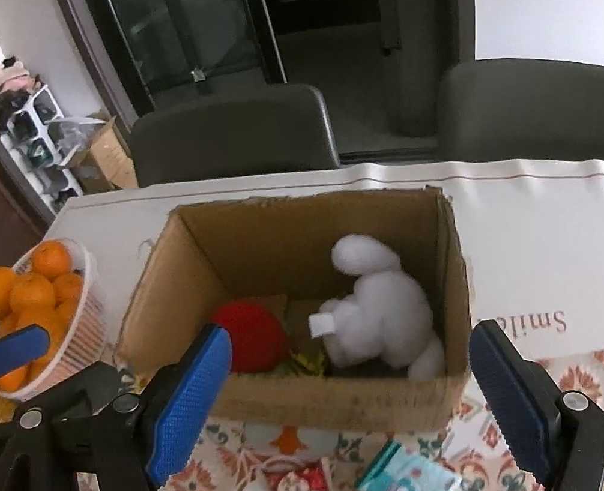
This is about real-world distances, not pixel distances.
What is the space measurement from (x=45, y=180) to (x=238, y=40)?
1294 millimetres

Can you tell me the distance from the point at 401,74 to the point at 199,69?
2.863ft

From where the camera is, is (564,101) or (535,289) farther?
(564,101)

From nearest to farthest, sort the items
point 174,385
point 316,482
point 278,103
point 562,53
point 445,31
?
point 174,385, point 316,482, point 278,103, point 562,53, point 445,31

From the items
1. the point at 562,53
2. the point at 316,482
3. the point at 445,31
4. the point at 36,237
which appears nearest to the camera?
the point at 316,482

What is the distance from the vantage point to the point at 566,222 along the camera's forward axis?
37.6cm

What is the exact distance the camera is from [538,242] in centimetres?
37.2

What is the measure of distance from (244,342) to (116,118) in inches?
64.46

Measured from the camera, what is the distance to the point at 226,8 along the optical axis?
3.884 ft

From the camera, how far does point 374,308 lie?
279mm

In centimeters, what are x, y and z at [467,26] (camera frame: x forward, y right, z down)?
(98.1, 53.0, -73.0)

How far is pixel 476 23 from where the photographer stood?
96.8cm

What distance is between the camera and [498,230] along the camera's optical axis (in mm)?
398

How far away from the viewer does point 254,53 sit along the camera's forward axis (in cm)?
132.9

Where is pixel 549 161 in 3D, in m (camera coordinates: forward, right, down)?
(0.441, 0.356, -0.120)

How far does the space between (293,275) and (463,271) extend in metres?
0.189

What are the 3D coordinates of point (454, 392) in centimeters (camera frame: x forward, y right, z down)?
(18.3, 8.3, 8.4)

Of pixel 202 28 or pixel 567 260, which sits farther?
pixel 202 28

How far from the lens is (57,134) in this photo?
4.794 ft

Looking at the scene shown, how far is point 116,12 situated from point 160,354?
62.64 inches

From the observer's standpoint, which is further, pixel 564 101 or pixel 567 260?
pixel 564 101

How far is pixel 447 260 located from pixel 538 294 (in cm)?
16.6

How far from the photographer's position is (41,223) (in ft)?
5.784
